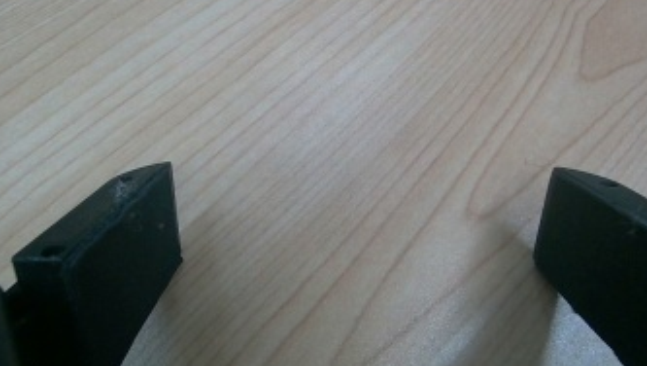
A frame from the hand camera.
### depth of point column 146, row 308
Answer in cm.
About 7.5 cm.

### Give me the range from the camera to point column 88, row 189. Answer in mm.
About 104 mm.

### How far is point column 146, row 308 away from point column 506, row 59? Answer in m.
About 0.115 m.

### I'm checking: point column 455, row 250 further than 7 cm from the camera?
Yes.

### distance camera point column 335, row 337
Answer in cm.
About 9.0 cm.

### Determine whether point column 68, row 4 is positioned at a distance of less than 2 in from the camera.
No.

